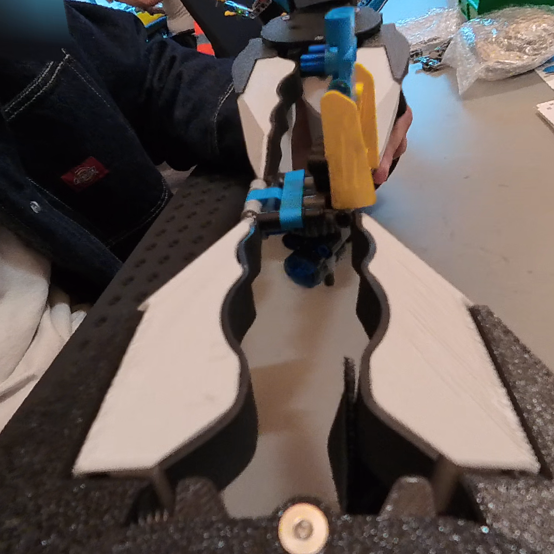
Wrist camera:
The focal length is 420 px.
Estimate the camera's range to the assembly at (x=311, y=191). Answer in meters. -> Depth: 0.155 m.
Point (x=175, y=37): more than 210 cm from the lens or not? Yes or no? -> Yes
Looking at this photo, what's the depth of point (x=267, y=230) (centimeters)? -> I'd say 14.9 cm.
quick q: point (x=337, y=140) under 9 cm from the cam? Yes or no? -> No
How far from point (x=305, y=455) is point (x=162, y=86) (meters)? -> Estimated: 0.412 m.
